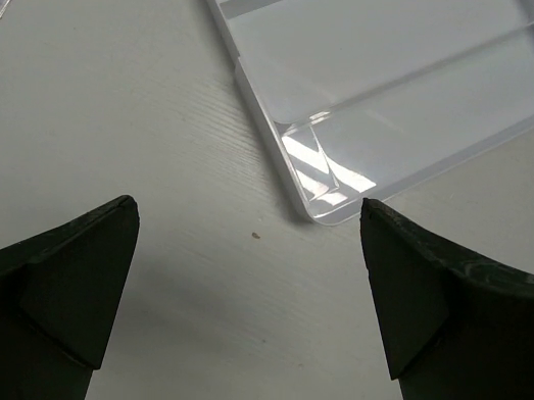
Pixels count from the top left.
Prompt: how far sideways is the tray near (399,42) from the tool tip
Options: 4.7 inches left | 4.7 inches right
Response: 4.7 inches right

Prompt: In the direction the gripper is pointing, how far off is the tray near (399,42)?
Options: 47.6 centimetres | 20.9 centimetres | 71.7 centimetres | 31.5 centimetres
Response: 20.9 centimetres

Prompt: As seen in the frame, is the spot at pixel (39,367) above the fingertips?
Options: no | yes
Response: no

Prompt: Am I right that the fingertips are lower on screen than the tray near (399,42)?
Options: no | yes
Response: yes

